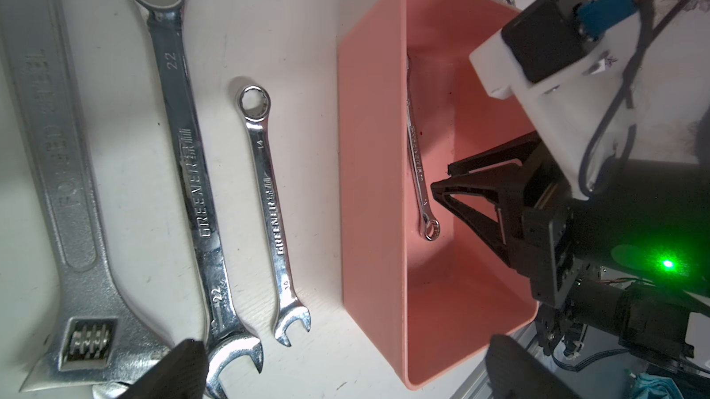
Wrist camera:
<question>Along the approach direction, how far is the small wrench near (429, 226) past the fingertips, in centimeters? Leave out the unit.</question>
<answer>18</answer>
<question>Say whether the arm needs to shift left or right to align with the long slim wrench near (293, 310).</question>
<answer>left</answer>
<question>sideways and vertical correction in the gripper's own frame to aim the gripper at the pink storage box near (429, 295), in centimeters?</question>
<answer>8 right, then 13 down</answer>
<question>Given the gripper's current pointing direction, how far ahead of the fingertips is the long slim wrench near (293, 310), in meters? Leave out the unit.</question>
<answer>0.10</answer>
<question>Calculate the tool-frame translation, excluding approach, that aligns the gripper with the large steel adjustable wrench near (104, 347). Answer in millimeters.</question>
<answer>131 left, then 57 down</answer>
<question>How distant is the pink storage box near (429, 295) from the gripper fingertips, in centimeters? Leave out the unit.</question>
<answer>21</answer>
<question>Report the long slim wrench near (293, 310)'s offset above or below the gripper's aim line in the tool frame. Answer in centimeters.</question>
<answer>9 down</answer>
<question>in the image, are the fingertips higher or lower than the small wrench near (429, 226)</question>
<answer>lower</answer>
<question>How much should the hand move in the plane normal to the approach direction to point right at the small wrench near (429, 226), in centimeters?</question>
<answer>8 right, then 8 down</answer>
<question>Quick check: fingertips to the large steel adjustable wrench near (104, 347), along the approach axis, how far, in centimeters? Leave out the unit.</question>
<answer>4</answer>
